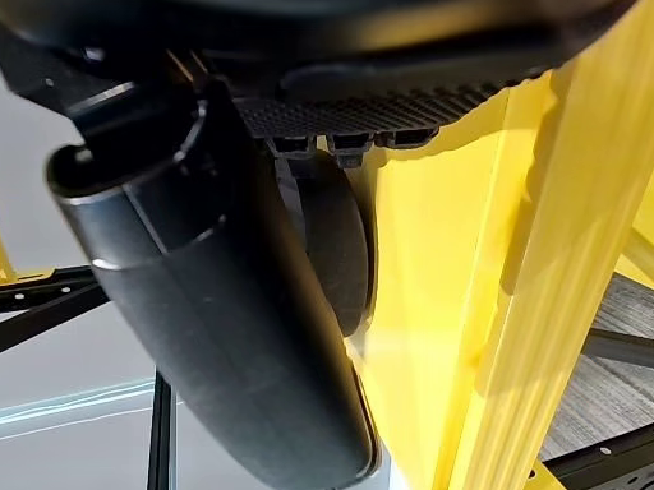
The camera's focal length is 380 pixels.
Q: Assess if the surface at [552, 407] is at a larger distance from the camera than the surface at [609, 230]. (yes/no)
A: Yes
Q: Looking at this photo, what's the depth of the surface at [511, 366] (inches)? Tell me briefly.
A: 5.7 inches, roughly.
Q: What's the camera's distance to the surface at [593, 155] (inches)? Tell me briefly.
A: 4.3 inches, roughly.
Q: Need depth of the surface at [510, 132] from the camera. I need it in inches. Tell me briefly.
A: 4.6 inches.
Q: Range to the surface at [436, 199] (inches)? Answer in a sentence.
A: I'd estimate 6.3 inches.
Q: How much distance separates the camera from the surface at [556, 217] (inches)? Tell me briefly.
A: Approximately 4.7 inches.
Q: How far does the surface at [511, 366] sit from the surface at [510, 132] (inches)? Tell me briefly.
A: Estimated: 3.4 inches.
